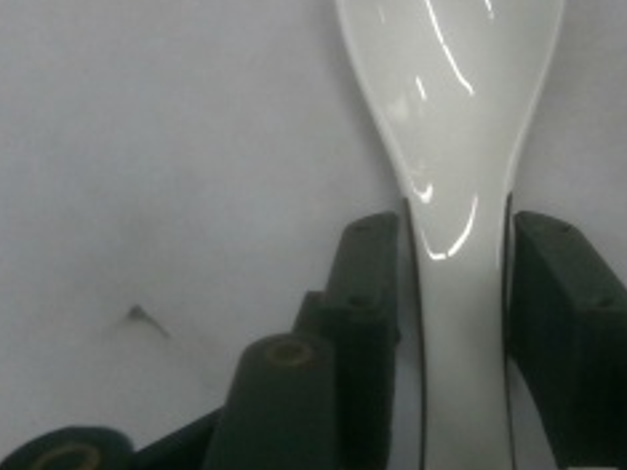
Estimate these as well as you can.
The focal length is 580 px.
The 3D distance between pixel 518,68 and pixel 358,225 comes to 3.7 centimetres.
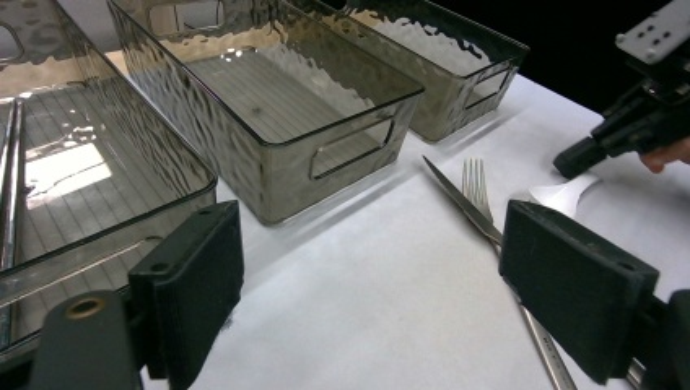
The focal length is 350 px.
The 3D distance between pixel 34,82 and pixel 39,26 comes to 4.8 centimetres.
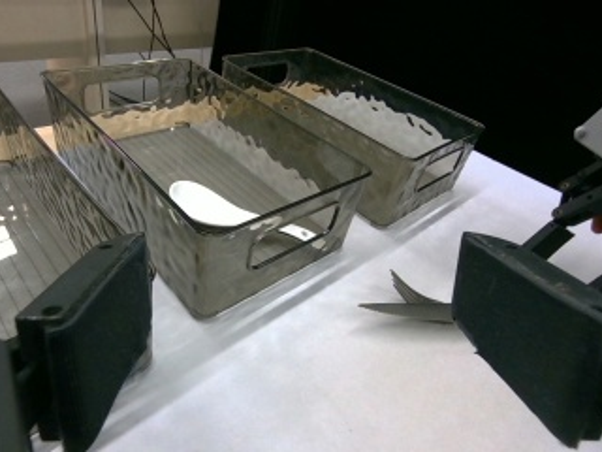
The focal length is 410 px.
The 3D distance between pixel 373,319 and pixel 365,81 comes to 33.1 centimetres.
